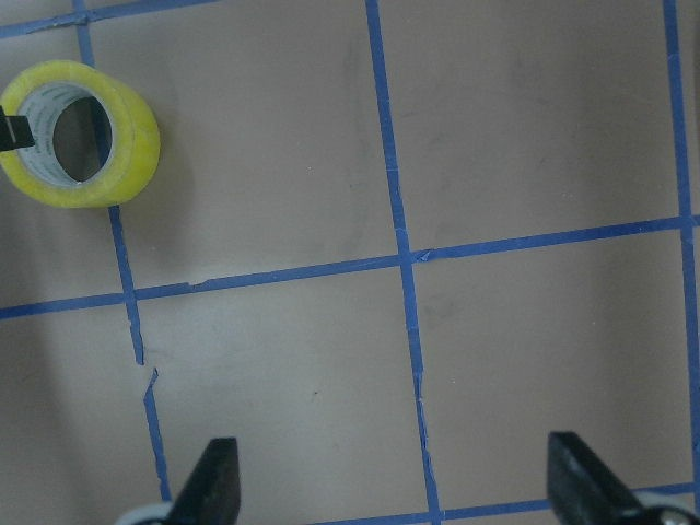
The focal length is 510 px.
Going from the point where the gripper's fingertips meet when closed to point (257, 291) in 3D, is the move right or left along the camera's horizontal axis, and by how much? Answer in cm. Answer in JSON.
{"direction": "left", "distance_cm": 9.8}

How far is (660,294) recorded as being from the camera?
0.431 m

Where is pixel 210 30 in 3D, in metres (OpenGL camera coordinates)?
(-0.121, 0.189, -0.417)

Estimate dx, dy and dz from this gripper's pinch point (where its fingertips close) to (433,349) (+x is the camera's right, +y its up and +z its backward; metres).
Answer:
(0.057, -0.019, -0.284)

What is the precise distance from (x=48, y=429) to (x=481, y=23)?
52.3cm

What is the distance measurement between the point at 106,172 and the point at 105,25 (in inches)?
5.29

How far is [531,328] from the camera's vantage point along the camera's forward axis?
43.9cm

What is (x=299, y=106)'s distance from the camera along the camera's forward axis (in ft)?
1.384

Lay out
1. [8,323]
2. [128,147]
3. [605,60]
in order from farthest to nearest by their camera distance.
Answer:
1. [8,323]
2. [605,60]
3. [128,147]

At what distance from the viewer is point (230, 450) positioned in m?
0.136

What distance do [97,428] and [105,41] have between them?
1.122ft

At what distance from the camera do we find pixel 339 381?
450 millimetres

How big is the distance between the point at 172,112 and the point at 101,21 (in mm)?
94

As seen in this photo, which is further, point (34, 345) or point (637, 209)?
point (34, 345)

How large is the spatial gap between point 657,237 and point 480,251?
0.149 metres

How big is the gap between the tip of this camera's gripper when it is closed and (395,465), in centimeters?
32.6

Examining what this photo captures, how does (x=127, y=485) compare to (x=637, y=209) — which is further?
(x=127, y=485)

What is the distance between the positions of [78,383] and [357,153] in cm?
32.6

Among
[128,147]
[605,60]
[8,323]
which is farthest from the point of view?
[8,323]

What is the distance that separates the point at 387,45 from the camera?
41.3 centimetres

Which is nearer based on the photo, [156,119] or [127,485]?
[156,119]

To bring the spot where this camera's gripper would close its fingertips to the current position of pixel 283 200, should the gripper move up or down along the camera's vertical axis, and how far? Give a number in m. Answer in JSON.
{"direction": "up", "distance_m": 0.110}

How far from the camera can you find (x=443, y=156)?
0.423m

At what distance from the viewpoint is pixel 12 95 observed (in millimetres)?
383

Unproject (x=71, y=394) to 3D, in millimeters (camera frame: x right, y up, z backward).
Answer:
(-260, -124, -460)

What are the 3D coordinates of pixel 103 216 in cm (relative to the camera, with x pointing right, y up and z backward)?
(-22.1, 3.8, -44.0)

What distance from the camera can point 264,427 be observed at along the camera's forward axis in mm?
458
